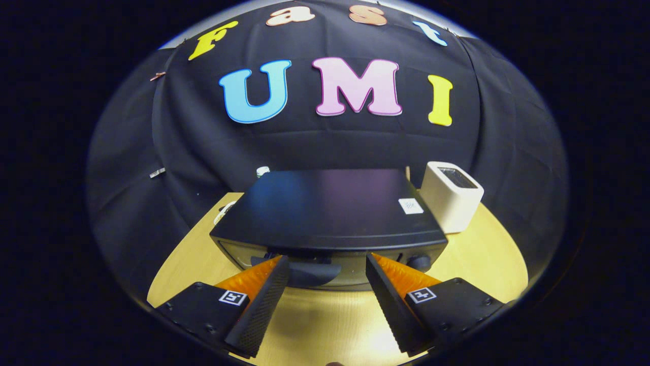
the oven at (330,218) distance from viewpoint: 0.218 m
range to the point at (277,123): 0.679 m
d(the oven at (330,218), the knob at (419,262)): 0.137 m
the white box at (449,195) depth from viewpoint: 0.338 m
